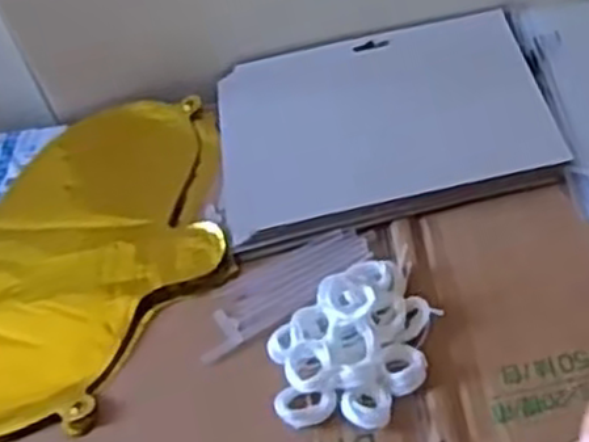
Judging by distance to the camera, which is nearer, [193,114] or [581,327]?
[581,327]

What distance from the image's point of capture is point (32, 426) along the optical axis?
52.2 cm

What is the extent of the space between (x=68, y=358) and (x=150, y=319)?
0.045 meters

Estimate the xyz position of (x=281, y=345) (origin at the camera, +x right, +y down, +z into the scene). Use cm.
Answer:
(-0.5, 6.4, 50.9)

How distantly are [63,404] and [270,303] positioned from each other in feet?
0.379

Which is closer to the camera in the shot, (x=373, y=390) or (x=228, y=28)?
(x=373, y=390)

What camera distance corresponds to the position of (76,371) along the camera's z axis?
0.537 meters

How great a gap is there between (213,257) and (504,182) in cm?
17.8

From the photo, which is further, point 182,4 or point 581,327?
point 182,4

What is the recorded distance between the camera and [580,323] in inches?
19.32

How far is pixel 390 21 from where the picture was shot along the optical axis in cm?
73.7

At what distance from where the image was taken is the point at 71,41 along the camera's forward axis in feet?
2.258

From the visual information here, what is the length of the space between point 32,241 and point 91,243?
0.038 metres

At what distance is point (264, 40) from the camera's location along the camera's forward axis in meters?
0.732

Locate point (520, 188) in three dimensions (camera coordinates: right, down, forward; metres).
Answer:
(0.136, -0.019, 0.560)

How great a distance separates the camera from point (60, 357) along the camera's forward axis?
544mm

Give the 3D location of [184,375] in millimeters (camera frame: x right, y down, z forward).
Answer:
(-56, 80, 524)

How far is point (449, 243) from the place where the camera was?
1.785 feet

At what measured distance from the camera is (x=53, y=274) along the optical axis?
0.586 metres

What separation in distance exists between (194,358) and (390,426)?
11.6cm

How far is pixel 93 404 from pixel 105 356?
0.095ft
